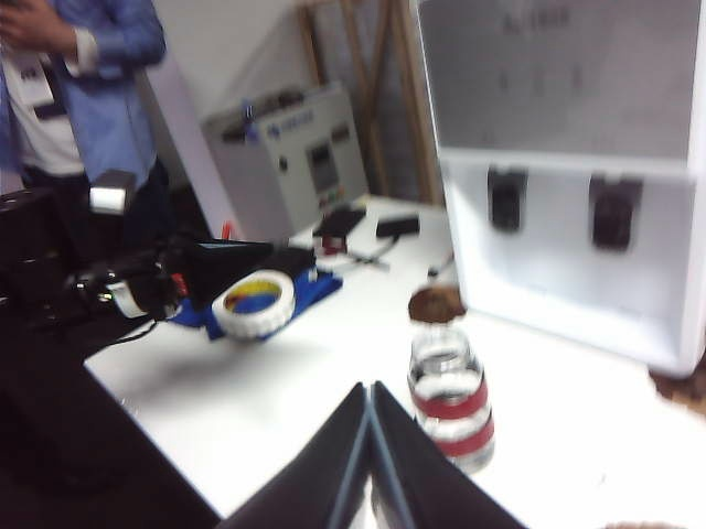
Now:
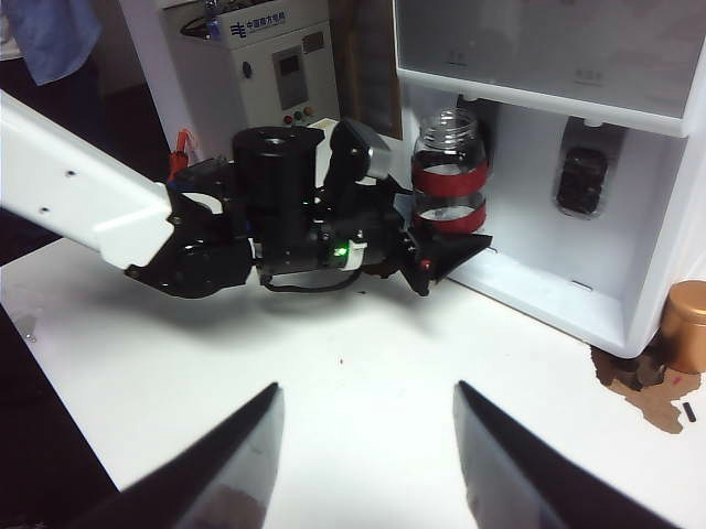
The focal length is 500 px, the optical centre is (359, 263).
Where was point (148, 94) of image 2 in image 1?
[192, 194]
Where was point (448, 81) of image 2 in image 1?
[484, 154]
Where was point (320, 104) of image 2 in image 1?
[350, 186]
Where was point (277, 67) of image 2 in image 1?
[309, 159]
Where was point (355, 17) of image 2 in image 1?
[375, 106]
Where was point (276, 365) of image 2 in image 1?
hidden
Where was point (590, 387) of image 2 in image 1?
[653, 400]
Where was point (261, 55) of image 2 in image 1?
[295, 150]
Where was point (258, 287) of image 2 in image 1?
hidden
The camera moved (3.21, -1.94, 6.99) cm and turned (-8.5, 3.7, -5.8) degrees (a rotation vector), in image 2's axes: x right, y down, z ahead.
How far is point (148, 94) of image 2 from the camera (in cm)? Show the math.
Match in image 1: (192, 194)
Lens distortion: small
Corrected for the turn = (192, 194) rotated by (8.5, -3.7, 5.8) degrees = (161, 94)
Disparity in x = 161 - 148 = 13 px
Pixels from centre = 161 - 359 = -198 px
Depth = (focal length * move right - pixels from centre * move ahead) / disparity = (500 * 3.21 - (-198) * 6.99) / 13 = (1605 - (-1384.02)) / 13 = 2989.02 / 13 = 229.9 cm
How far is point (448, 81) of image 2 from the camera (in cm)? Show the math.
Match in image 1: (484, 154)
Lens distortion: small
Corrected for the turn = (484, 154) rotated by (8.5, -3.7, 5.8) degrees = (469, 88)
Disparity in x = 469 - 448 = 21 px
Pixels from centre = 469 - 359 = 110 px
Depth = (focal length * move right - pixels from centre * move ahead) / disparity = (500 * 3.21 - 110 * 6.99) / 21 = (1605 - 768.9) / 21 = 836.1 / 21 = 39.8 cm
